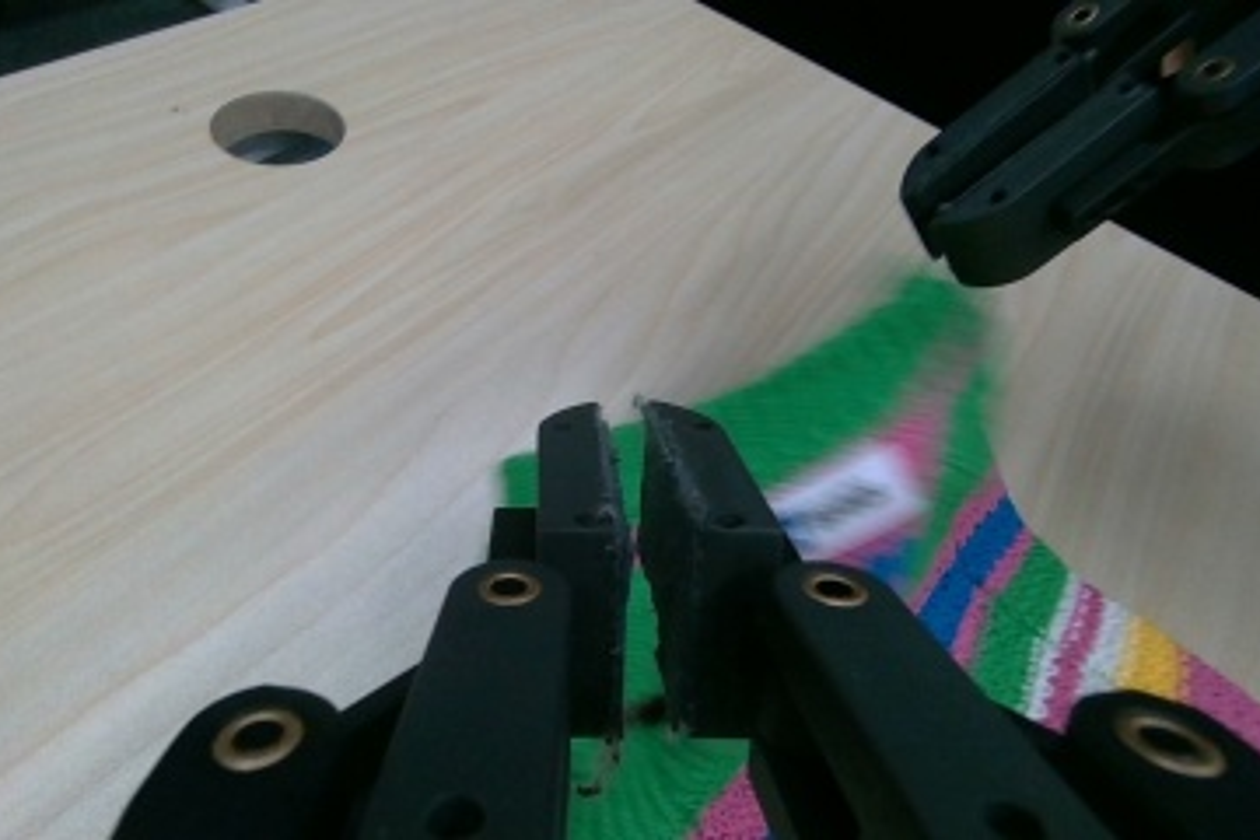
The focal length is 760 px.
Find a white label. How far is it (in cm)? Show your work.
Position in the image: (859, 498)
Edge pixels: (832, 467), (869, 542)
Size in the image = sqrt((869 - 832)^2 + (542 - 467)^2) = 84 px
Real size: about 2.5 cm
Depth = focal length * real size / size in the image = 760 * 2.5 / 84 = 22.6 cm
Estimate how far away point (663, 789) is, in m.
0.163
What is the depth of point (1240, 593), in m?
0.231
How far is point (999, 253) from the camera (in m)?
0.148
